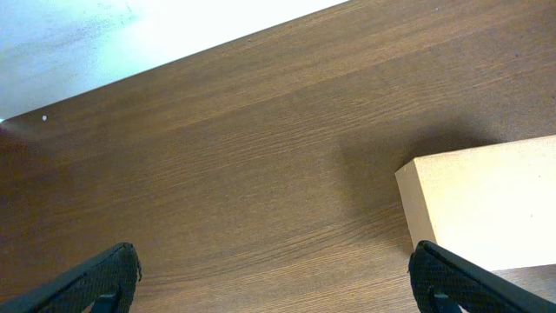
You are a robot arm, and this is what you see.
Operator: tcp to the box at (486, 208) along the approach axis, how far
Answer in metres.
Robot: roughly 0.179 m
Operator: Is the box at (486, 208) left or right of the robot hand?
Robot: right
